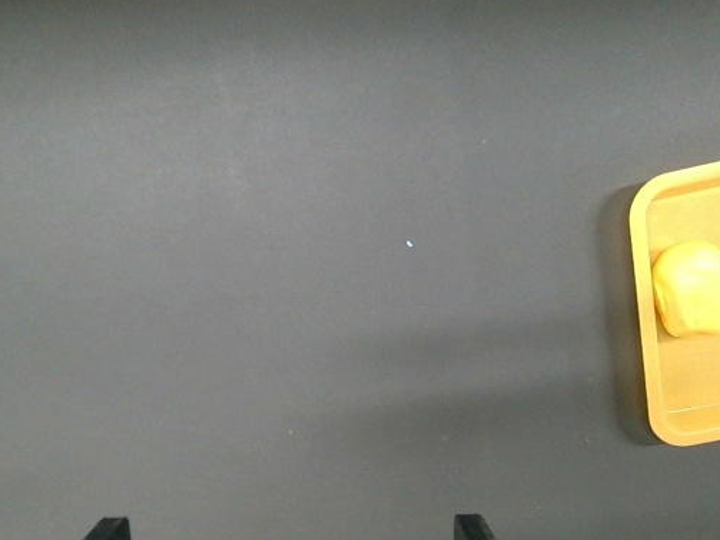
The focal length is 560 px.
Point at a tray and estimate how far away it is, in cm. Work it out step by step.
Pixel: (714, 387)
Edges: (706, 165), (706, 441)
Apparent span = 441 − 165 = 276 px
Actual span ≈ 26.3 cm
Distance from the camera = focal length × actual span / apparent span = 560 × 26.3 / 276 = 53.4 cm
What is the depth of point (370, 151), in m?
0.514
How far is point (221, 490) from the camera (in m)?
0.593
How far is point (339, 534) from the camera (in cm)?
60.0
